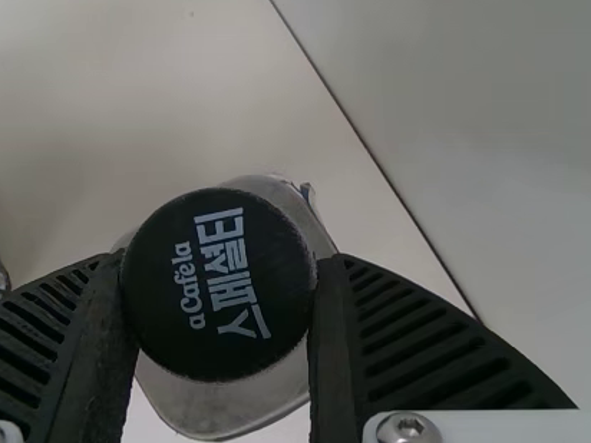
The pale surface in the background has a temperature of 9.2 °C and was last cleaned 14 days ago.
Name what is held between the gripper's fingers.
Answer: A container with a round black top
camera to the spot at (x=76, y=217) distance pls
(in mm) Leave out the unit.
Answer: 275
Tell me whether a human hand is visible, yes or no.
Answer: No, there is no human hand in view.
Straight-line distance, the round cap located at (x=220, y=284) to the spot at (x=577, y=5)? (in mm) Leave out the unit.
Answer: 307
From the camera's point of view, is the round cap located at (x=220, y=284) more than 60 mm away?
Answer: yep
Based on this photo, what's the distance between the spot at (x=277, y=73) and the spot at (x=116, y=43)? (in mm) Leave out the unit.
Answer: 88
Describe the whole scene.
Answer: Two dark, ribbed gripper fingers close in on a container with a round black top that carries white Korean lettering and the words "aCaféla". Its greyish body is visible below the top. The background is a plain pale surface crossed by a dark diagonal line.
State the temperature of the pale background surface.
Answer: 9.2 °C
